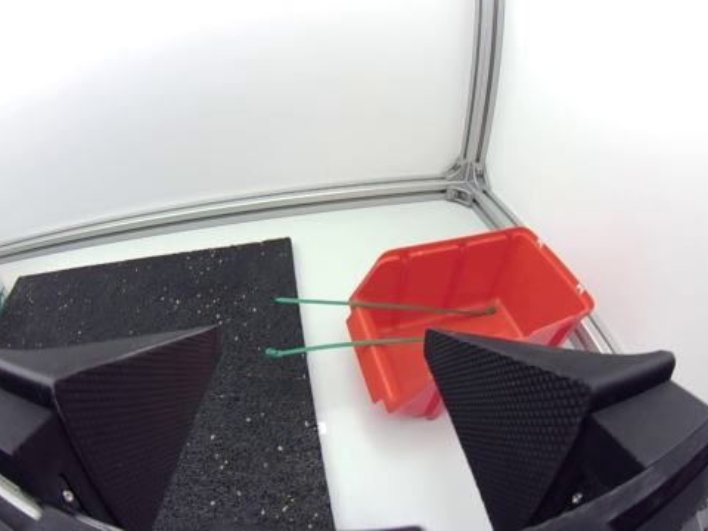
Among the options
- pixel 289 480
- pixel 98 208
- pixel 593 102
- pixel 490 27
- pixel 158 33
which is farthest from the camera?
pixel 98 208

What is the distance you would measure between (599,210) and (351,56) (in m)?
0.44

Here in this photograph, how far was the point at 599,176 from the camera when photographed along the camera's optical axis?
34.1 centimetres

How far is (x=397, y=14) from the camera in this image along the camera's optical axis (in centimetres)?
43.1

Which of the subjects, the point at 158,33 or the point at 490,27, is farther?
the point at 490,27

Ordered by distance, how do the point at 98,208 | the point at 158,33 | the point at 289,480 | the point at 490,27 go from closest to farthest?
the point at 289,480, the point at 158,33, the point at 490,27, the point at 98,208

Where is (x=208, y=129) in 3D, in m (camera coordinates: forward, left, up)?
(0.497, 0.244, 0.231)

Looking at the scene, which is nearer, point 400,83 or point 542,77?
point 542,77

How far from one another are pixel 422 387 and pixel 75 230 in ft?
2.27

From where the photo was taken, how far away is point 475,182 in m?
0.61

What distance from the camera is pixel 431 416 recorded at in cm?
31.8

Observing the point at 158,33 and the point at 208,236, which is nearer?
the point at 158,33

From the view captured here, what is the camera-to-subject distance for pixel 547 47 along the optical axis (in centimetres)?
35.4

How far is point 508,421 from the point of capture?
0.07 m

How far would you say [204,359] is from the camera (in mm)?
101

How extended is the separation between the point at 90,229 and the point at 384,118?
2.006ft

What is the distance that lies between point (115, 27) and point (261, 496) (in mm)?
663

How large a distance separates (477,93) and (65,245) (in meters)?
0.88

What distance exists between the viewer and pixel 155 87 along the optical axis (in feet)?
1.38

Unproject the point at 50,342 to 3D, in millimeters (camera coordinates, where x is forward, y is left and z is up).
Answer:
(340, 450, -126)

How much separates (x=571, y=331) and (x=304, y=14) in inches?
21.85

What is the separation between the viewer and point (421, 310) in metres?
0.39

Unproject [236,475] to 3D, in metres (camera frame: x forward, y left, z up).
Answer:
(0.263, 0.108, -0.205)
